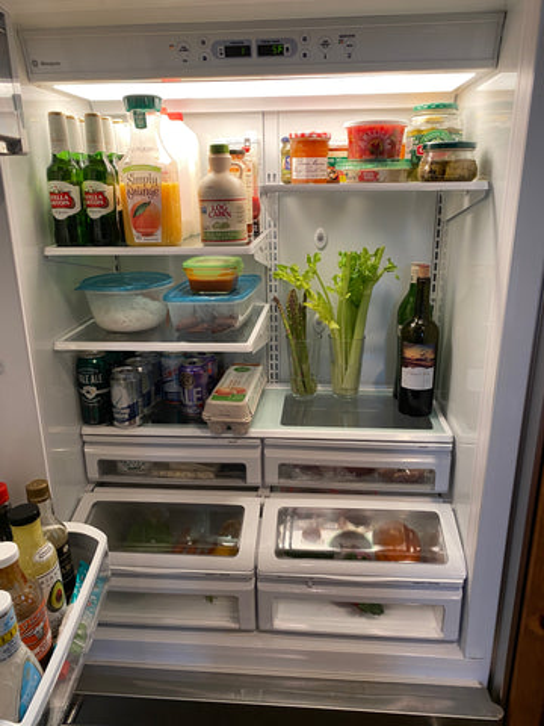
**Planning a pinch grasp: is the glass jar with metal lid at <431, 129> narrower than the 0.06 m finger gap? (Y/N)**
N

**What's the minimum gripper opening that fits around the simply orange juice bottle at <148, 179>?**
0.10 m

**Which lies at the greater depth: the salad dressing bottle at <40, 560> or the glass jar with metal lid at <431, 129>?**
The glass jar with metal lid

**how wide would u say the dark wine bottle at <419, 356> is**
0.07 m

